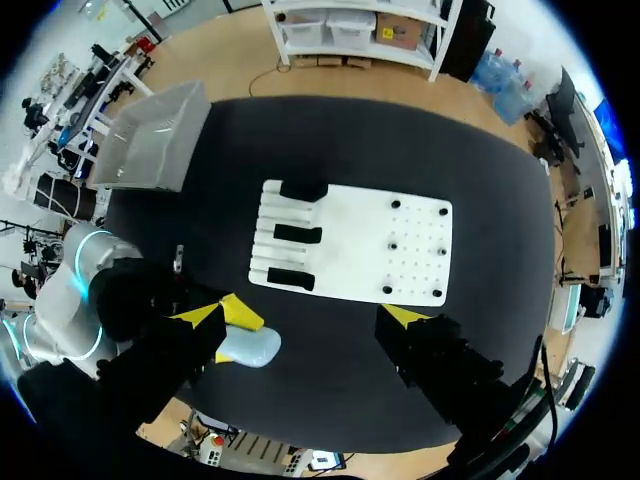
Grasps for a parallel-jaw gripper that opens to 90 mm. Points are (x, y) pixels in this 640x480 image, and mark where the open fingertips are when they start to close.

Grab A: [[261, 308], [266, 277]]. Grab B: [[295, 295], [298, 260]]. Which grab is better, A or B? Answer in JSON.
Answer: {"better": "B", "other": "finger_hits_object"}

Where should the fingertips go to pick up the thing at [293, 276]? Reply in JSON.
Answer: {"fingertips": [[291, 292], [295, 262]]}

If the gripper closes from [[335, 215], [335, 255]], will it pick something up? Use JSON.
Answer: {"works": false, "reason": "slips"}

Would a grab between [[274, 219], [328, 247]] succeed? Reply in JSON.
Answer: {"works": true}

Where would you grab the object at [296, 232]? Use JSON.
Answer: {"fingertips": [[297, 250], [302, 220]]}

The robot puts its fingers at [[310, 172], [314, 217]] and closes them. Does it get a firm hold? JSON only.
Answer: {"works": true}

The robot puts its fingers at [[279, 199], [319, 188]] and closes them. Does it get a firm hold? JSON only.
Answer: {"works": false, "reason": "finger_hits_object"}

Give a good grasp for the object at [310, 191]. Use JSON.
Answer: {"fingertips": [[303, 209], [307, 179]]}

